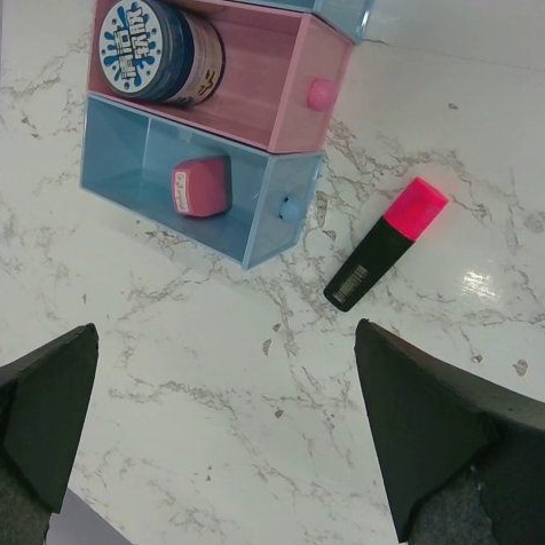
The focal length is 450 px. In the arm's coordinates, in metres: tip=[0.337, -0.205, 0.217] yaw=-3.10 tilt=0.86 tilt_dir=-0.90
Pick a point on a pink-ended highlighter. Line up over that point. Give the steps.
Pink-ended highlighter: at (415, 208)
Where the gripper would land: (385, 254)
Offset right in the picture ≈ 0.016 m
Offset up in the picture ≈ 0.030 m
Picture right, in the arm's axes = (cos(yaw), sin(yaw)) = (cos(-3.10), sin(-3.10)) = (-0.999, -0.042)
Picture up, in the arm's axes = (-sin(yaw), cos(yaw)) = (0.042, -0.999)
Move = offset right × picture right + offset up × picture up = 0.016 × (-0.999, -0.042) + 0.030 × (0.042, -0.999) = (-0.015, -0.031) m
New position = tip + move = (0.337, -0.205) + (-0.015, -0.031) = (0.322, -0.236) m
Distance to move = √((-0.015)² + (-0.031)²) = 0.034 m
Lined up before moving (within 0.02 m)? 0.034 ≥ 0.02, so no
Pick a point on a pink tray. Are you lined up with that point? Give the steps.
Pink tray: at (283, 52)
Where the gripper would land: (385, 254)
Offset right in the picture ≈ -0.082 m
Offset up in the picture ≈ 0.138 m
Picture right, in the arm's axes = (cos(yaw), sin(yaw)) = (cos(-3.10), sin(-3.10)) = (-0.999, -0.042)
Picture up, in the arm's axes = (-sin(yaw), cos(yaw)) = (0.042, -0.999)
Move = offset right × picture right + offset up × picture up = -0.082 × (-0.999, -0.042) + 0.138 × (0.042, -0.999) = (0.088, -0.134) m
New position = tip + move = (0.337, -0.205) + (0.088, -0.134) = (0.425, -0.339) m
Distance to move = √(0.088² + (-0.134)²) = 0.160 m
Lined up (within 0.02 m)? 0.160 ≥ 0.02, so no
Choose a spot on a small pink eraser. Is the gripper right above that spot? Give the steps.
Small pink eraser: at (202, 188)
Where the gripper would land: (385, 254)
Offset right in the picture ≈ -0.127 m
Offset up in the picture ≈ 0.042 m
Picture right, in the arm's axes = (cos(yaw), sin(yaw)) = (cos(-3.10), sin(-3.10)) = (-0.999, -0.042)
Picture up, in the arm's axes = (-sin(yaw), cos(yaw)) = (0.042, -0.999)
Move = offset right × picture right + offset up × picture up = -0.127 × (-0.999, -0.042) + 0.042 × (0.042, -0.999) = (0.129, -0.037) m
New position = tip + move = (0.337, -0.205) + (0.129, -0.037) = (0.466, -0.242) m
Distance to move = √(0.129² + (-0.037)²) = 0.134 m
Lined up (within 0.02 m)? 0.134 ≥ 0.02, so no
